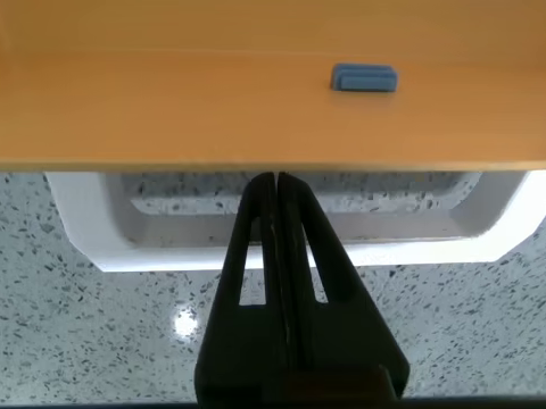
The picture puts the spot at pixel (199, 243) at a depth of 5.1 inches.
Measured point to point, the spot at pixel (232, 177) and the spot at pixel (15, 263) are 3.8 inches apart.
Judging by eye, the spot at pixel (80, 181) is 4.1 inches from the camera.
The vector from the spot at pixel (171, 223) to the spot at pixel (199, 243) has a length of 0.6 inches.
Of the pair the spot at pixel (171, 223) and the spot at pixel (228, 56), the one farther out is the spot at pixel (171, 223).
The spot at pixel (232, 177) appears at a camera distance of 5.3 inches.
The depth of the spot at pixel (427, 234) is 5.1 inches.
